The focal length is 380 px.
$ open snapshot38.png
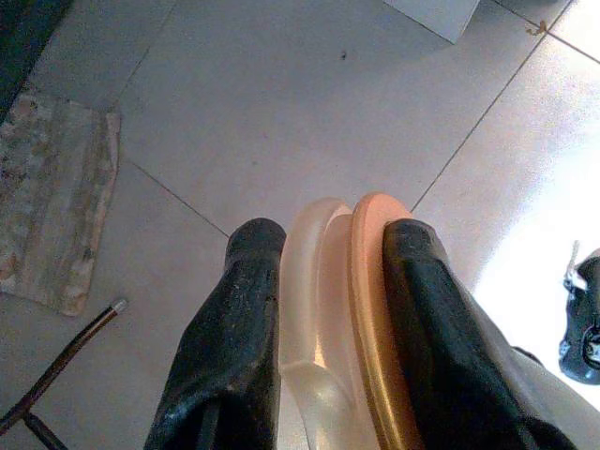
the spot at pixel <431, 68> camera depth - 24.8 inches
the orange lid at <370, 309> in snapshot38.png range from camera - 2.8 inches
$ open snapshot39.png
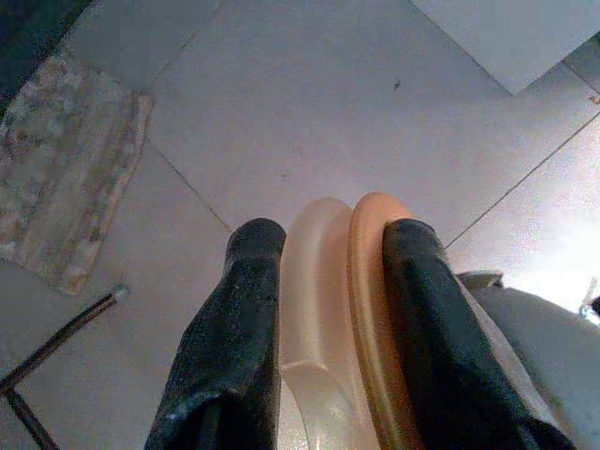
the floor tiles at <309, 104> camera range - 26.3 inches
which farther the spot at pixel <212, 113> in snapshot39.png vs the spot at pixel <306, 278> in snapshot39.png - the spot at pixel <212, 113> in snapshot39.png
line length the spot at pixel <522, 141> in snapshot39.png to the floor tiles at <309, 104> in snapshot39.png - 13.9 inches
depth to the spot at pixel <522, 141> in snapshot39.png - 23.7 inches
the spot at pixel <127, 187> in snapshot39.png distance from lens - 29.4 inches
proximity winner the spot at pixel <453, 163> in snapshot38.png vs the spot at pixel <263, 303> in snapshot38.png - the spot at pixel <263, 303> in snapshot38.png
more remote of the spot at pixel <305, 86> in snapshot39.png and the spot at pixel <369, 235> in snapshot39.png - the spot at pixel <305, 86> in snapshot39.png
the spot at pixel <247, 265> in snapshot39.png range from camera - 3.0 inches
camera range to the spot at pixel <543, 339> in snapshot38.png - 23.6 inches
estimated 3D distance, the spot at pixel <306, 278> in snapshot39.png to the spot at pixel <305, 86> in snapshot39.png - 25.2 inches
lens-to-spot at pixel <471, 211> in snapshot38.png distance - 24.5 inches
